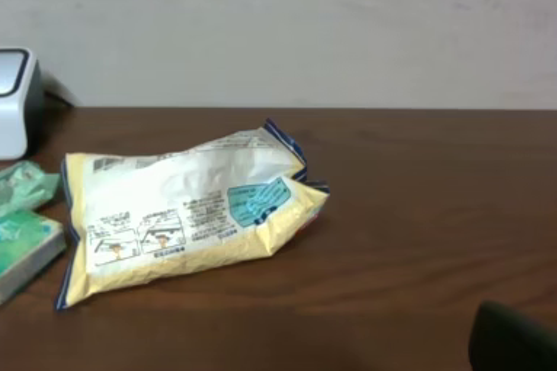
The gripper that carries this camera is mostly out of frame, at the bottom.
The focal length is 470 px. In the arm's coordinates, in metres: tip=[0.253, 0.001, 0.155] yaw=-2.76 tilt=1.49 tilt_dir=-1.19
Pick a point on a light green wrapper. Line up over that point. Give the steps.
Light green wrapper: at (16, 188)
Going straight down, the gripper lands: below the picture
Offset right in the picture ≈ -0.173 m
Offset up in the picture ≈ 0.274 m
Picture right, in the arm's axes = (cos(yaw), sin(yaw)) = (cos(-2.76), sin(-2.76)) = (-0.928, -0.372)
Picture up, in the arm's axes = (-sin(yaw), cos(yaw)) = (0.372, -0.928)
Move = offset right × picture right + offset up × picture up = -0.173 × (-0.928, -0.372) + 0.274 × (0.372, -0.928) = (0.262, -0.190) m
Goal = tip + move = (0.253, 0.001) + (0.262, -0.190) = (0.515, -0.189) m
Distance to move = √(0.262² + (-0.190)²) = 0.324 m
Lined up before the move (within 0.02 m)? 0.324 ≥ 0.02, so no
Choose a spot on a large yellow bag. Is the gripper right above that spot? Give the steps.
Large yellow bag: at (194, 210)
Going straight down, the gripper lands: below the picture
Offset right in the picture ≈ -0.020 m
Offset up in the picture ≈ 0.213 m
Picture right, in the arm's axes = (cos(yaw), sin(yaw)) = (cos(-2.76), sin(-2.76)) = (-0.928, -0.372)
Picture up, in the arm's axes = (-sin(yaw), cos(yaw)) = (0.372, -0.928)
Move = offset right × picture right + offset up × picture up = -0.020 × (-0.928, -0.372) + 0.213 × (0.372, -0.928) = (0.098, -0.190) m
Goal = tip + move = (0.253, 0.001) + (0.098, -0.190) = (0.351, -0.189) m
Distance to move = √(0.098² + (-0.190)²) = 0.214 m
Lined up (within 0.02 m)? 0.214 ≥ 0.02, so no
